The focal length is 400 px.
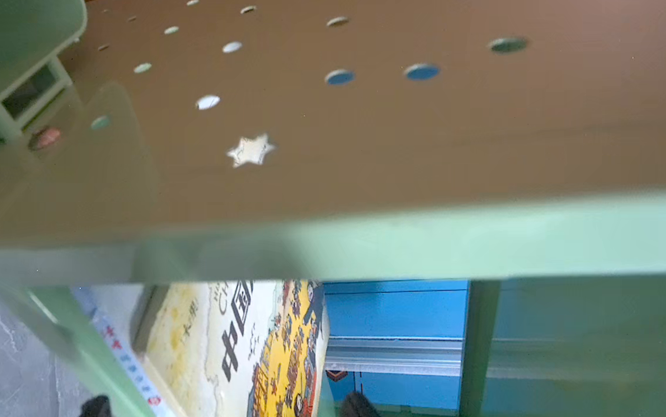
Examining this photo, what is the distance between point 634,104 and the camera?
0.212 ft

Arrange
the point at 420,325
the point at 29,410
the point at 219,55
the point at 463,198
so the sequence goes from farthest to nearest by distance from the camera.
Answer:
the point at 420,325, the point at 29,410, the point at 219,55, the point at 463,198

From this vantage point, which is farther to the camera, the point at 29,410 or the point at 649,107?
the point at 29,410

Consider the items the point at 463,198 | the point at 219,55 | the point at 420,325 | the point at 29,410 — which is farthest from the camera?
the point at 420,325

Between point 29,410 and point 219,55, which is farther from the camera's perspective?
point 29,410

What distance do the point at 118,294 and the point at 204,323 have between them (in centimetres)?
5.0

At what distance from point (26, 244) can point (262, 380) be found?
0.162 m

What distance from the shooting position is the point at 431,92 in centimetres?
7.5

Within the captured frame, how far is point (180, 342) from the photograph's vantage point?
123 mm

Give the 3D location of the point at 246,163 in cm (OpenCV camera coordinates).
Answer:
(-1.6, -0.7, 6.8)

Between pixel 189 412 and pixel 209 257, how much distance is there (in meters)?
0.092

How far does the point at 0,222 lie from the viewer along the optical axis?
0.214 ft

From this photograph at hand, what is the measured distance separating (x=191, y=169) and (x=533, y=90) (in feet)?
0.185

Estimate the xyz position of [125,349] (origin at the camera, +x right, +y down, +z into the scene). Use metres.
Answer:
(-0.055, 0.036, 0.097)

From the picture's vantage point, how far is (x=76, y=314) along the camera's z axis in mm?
84

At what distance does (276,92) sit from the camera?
0.278 ft

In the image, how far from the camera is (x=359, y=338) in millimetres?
755

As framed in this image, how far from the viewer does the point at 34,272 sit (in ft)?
0.211

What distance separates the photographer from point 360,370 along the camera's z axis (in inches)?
30.20

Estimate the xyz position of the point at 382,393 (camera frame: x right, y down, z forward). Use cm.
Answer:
(7.7, 31.1, 77.9)

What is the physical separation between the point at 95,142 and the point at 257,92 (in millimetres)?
40

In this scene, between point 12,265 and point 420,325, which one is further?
point 420,325
